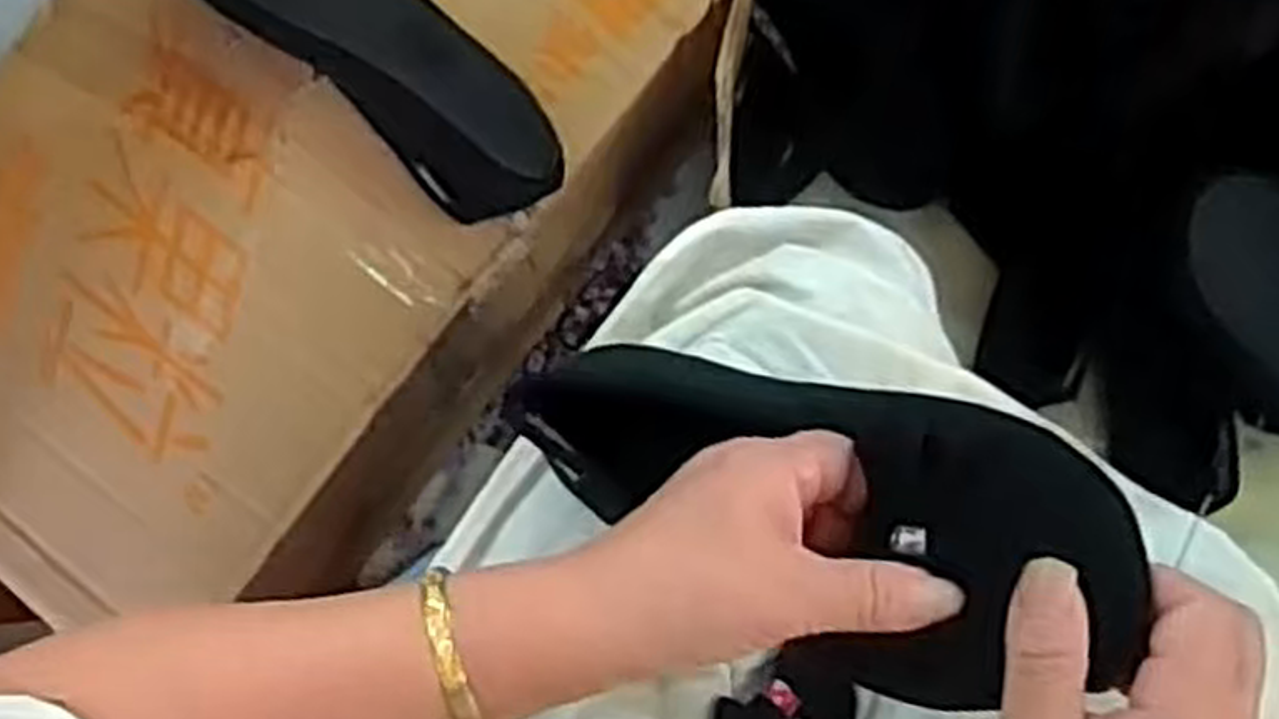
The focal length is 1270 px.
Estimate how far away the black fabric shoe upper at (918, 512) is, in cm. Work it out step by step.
Edge pixels: (518, 432), (1144, 541)
True size ≈ 23.2 cm
Size in the image = √((1144 − 518)² + (541 − 432)²) = 635 px
Depth = focal length × true size ÷ size in the image = 1270 × 23.2 ÷ 635 = 46.4 cm
